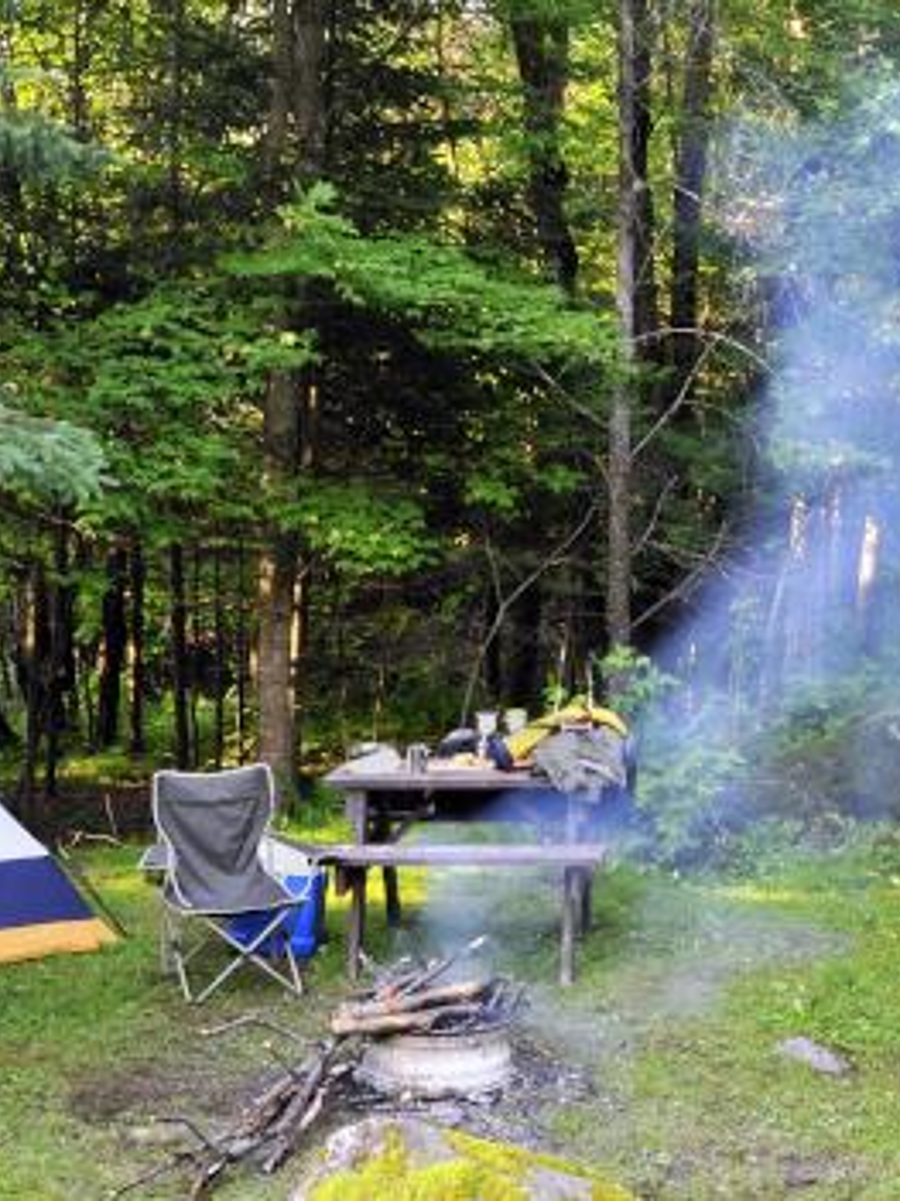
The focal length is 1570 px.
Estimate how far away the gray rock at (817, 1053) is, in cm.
598.0
